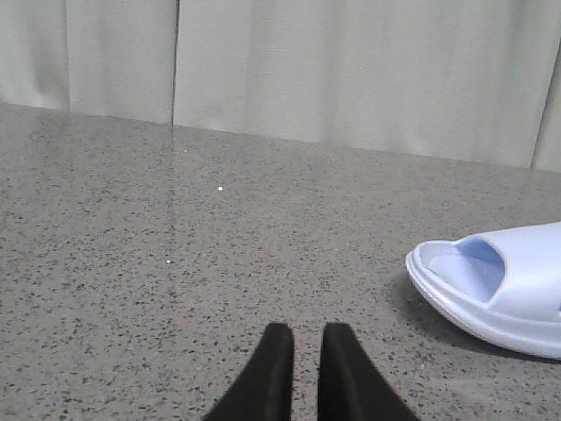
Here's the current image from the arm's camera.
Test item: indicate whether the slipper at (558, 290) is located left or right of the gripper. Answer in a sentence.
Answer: The slipper at (558, 290) is positioned to the gripper's right.
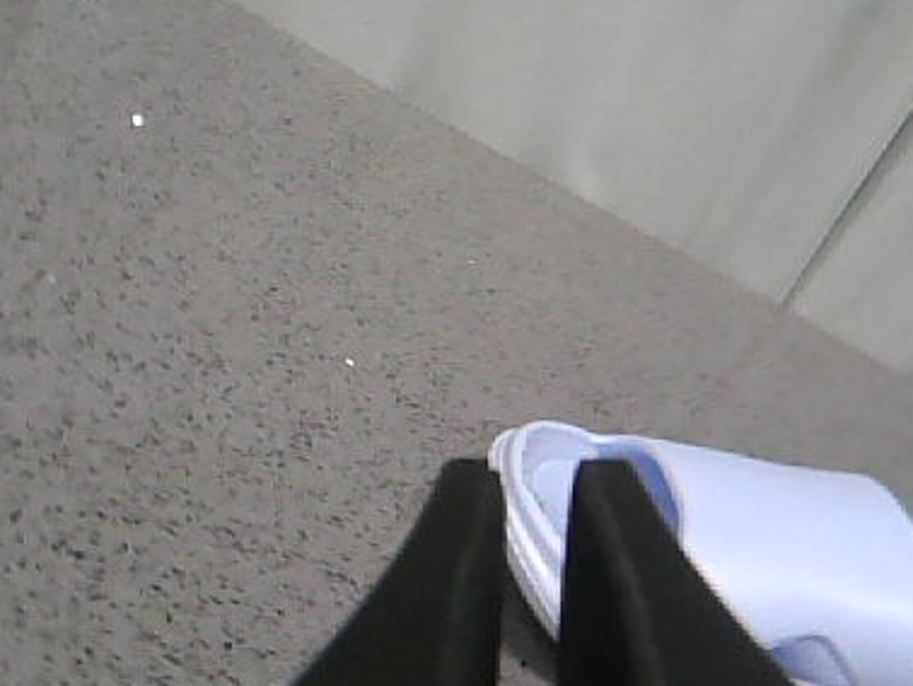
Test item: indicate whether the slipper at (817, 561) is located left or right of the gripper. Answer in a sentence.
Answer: The slipper at (817, 561) is positioned to the gripper's right.
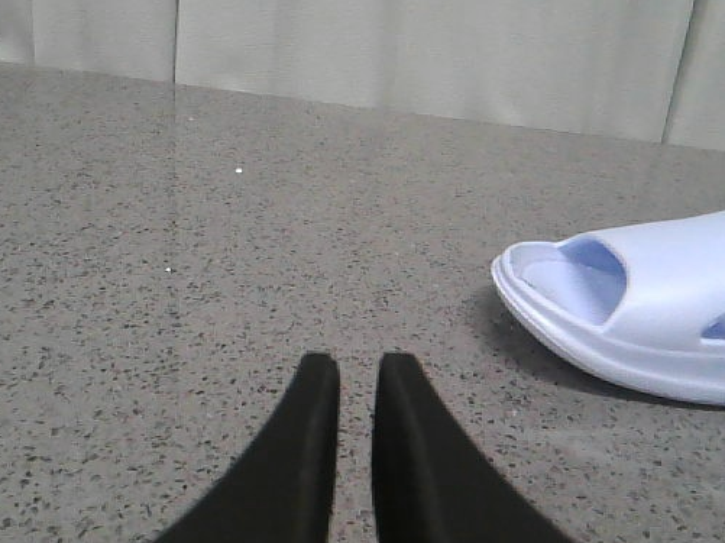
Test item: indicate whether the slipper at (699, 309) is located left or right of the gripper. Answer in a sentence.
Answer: The slipper at (699, 309) is positioned to the gripper's right.
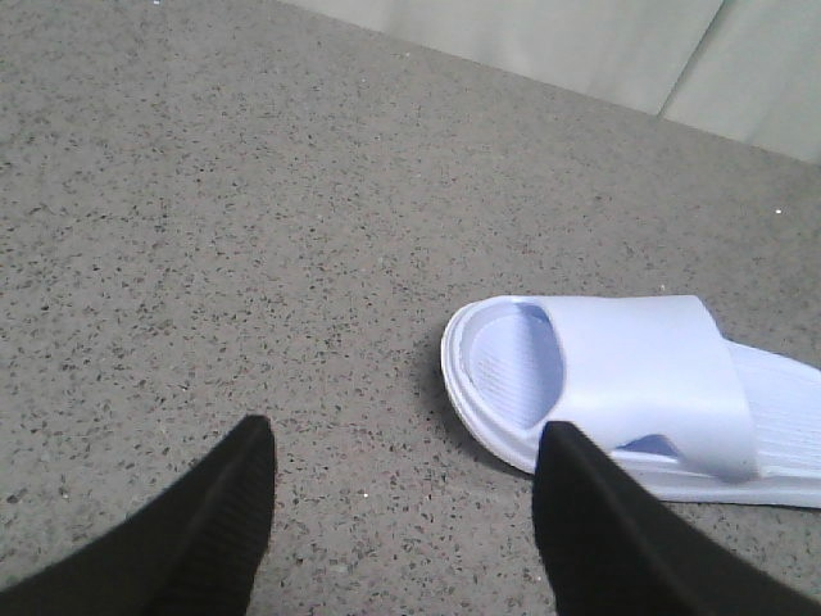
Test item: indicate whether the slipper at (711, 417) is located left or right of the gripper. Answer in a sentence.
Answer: The slipper at (711, 417) is positioned to the gripper's right.
